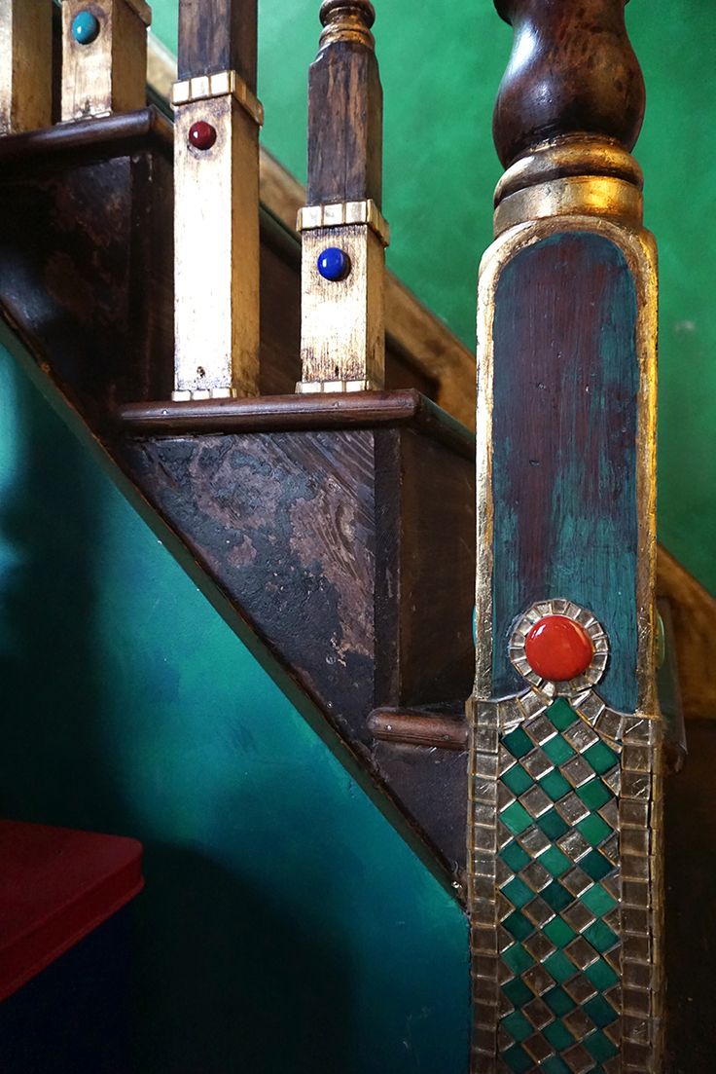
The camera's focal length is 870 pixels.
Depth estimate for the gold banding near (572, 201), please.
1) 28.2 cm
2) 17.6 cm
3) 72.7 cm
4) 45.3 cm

4) 45.3 cm

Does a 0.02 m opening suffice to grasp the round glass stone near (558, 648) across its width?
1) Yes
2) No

2) No

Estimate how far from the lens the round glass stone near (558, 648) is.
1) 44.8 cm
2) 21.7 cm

1) 44.8 cm

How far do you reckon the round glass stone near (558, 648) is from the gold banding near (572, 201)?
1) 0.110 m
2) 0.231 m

2) 0.231 m

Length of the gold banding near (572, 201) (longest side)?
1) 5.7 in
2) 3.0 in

2) 3.0 in

